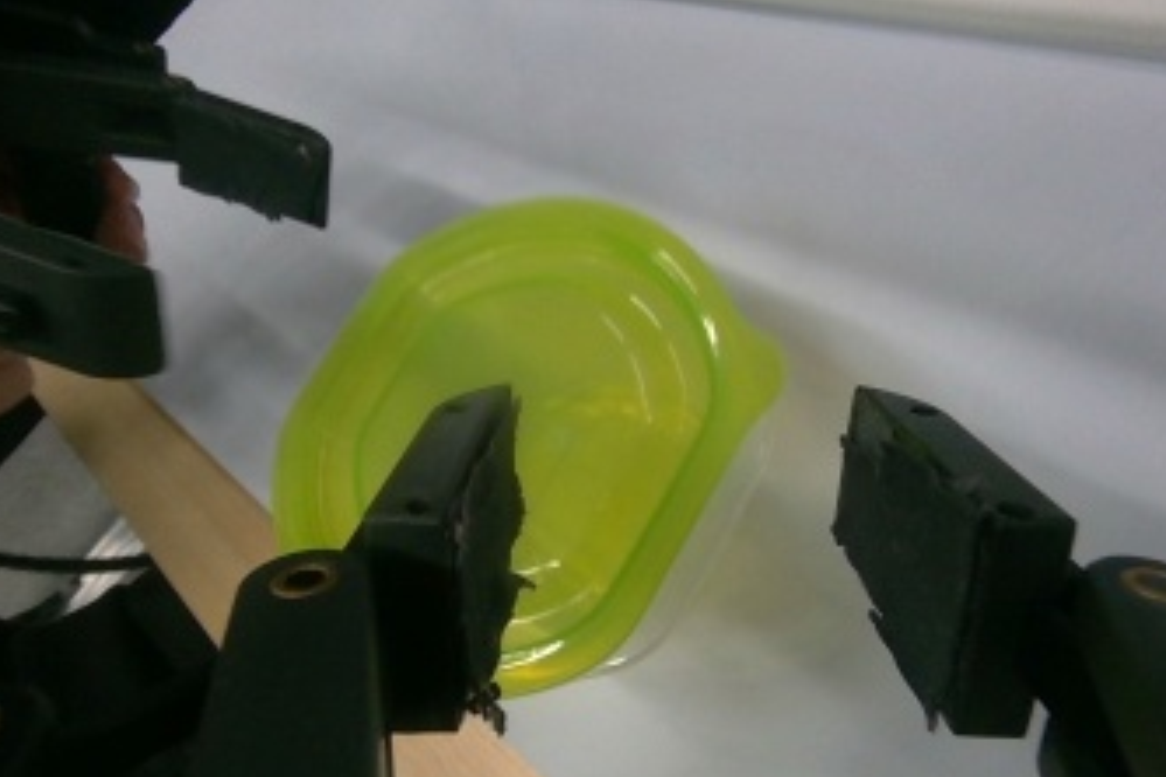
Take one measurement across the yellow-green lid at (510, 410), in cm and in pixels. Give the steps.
Real size ≈ 10.3 cm
Opposite edges: (358, 309), (713, 547)
Size in pixels = sqrt((713 - 358)^2 + (547 - 309)^2) = 427 px
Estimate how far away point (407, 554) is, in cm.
7.5
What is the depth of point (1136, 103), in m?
0.186
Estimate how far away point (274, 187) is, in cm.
19.5
